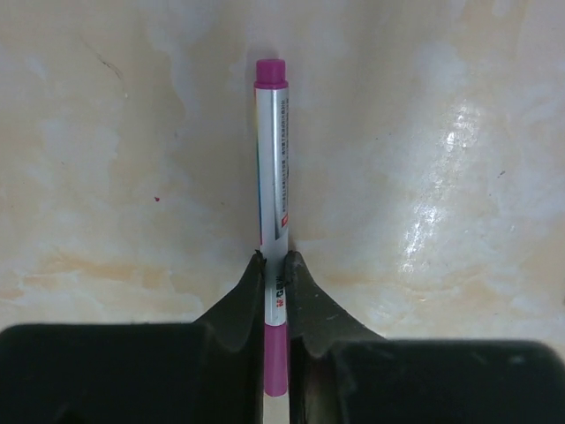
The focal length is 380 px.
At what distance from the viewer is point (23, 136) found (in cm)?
13.2

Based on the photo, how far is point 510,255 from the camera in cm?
14.8

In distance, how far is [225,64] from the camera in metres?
0.119

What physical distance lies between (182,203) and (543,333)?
0.162 metres

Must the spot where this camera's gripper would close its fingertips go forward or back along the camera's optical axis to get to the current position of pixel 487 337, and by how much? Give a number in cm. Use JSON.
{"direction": "forward", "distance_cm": 1.9}

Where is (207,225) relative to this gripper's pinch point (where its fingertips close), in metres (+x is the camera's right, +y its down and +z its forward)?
(-0.027, -0.014, -0.004)

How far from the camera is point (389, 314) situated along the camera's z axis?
163 millimetres

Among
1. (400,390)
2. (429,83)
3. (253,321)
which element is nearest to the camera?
(400,390)

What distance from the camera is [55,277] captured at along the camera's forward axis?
0.160 meters

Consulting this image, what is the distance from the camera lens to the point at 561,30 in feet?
0.368

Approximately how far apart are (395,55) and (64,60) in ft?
0.342

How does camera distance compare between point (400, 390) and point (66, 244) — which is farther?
point (66, 244)

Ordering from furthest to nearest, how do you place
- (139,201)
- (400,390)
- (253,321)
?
1. (139,201)
2. (253,321)
3. (400,390)

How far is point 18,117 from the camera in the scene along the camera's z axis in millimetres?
129

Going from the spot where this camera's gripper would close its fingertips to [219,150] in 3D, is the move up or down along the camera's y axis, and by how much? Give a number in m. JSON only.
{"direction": "up", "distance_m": 0.041}

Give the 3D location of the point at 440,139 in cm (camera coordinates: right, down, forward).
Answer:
(5.3, -2.4, 12.8)

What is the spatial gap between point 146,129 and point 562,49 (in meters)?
0.133

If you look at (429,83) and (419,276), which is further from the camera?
(419,276)

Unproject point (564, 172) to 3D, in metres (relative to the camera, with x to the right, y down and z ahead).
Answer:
(0.098, -0.014, 0.132)

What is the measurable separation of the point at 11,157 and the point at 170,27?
0.076 meters

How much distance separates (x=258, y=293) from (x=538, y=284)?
12.2 centimetres

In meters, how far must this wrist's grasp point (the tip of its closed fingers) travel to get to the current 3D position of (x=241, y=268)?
0.016

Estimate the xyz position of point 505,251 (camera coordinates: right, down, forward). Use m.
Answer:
(0.086, 0.015, 0.147)

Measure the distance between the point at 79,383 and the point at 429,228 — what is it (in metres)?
0.133

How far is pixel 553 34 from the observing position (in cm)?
11.3

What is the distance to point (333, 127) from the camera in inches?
5.01
